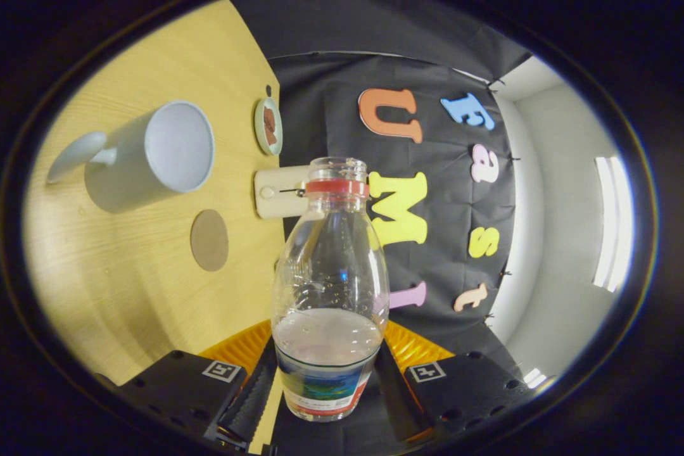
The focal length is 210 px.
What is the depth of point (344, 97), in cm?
69.2
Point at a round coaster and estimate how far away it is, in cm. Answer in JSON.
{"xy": [209, 240], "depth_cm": 29.5}
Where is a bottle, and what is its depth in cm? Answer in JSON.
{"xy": [329, 291], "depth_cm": 8.7}
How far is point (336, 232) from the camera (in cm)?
9.3
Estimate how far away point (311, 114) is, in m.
0.705
